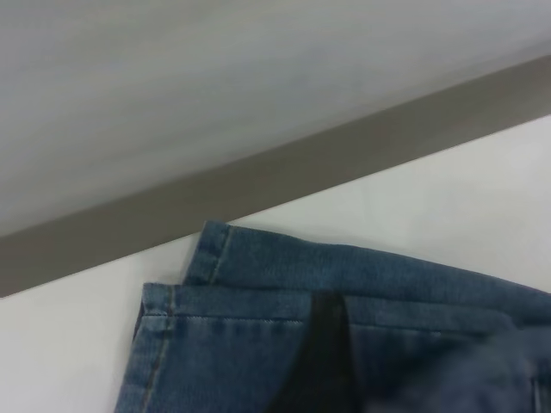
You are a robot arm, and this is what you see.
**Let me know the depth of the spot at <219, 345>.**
The camera is 0.312 m from the spot at <219, 345>.

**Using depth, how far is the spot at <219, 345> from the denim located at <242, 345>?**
Straight line: 0.013 m.

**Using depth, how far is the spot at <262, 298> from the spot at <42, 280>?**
I'd say 0.132 m.

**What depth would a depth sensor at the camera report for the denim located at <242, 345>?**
It's 0.313 m away.

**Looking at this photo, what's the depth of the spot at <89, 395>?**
Depth: 0.302 m.

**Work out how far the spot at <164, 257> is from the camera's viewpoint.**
The spot at <164, 257> sits about 0.325 m away.

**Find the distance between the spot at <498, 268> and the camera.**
Roughly 0.347 m.

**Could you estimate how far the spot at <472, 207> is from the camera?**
Estimated at 0.354 m.

